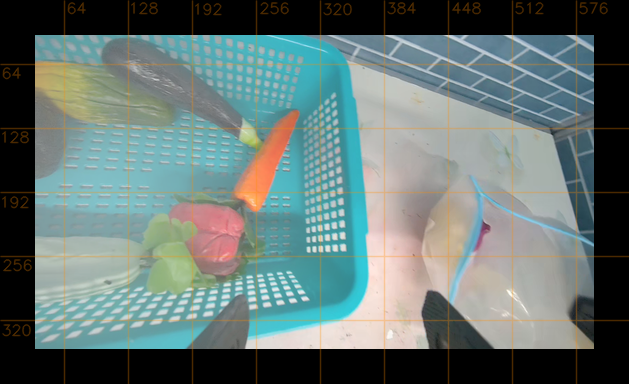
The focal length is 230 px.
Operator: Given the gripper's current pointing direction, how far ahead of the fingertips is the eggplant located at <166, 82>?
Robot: 17.6 centimeters
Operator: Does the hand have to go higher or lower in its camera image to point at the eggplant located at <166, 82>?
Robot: up
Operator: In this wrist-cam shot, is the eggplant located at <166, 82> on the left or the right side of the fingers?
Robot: left
